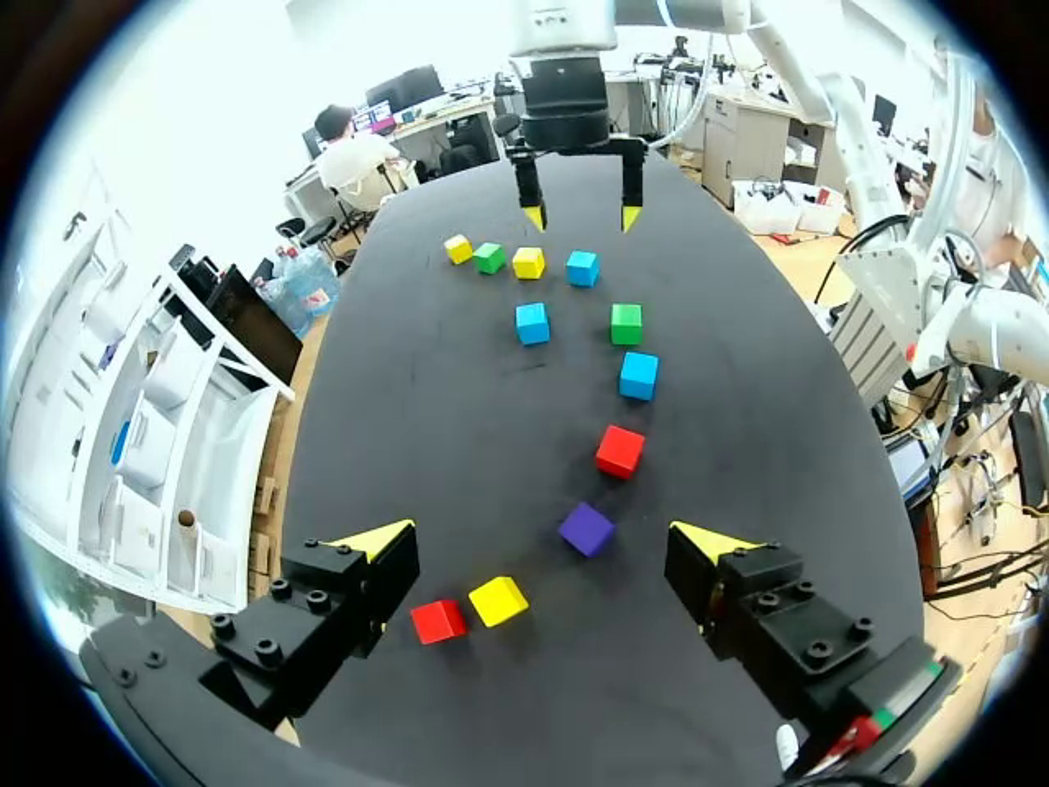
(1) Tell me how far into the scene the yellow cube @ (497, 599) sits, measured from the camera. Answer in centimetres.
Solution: 21.9 cm
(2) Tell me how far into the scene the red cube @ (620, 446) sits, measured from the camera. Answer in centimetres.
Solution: 26.4 cm
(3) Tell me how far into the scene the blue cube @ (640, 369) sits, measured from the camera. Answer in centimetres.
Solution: 29.7 cm
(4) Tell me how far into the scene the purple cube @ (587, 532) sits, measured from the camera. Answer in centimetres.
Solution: 23.4 cm
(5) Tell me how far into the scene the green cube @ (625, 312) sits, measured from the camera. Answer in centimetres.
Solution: 33.3 cm
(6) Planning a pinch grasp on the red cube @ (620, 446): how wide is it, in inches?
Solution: 1.2 in
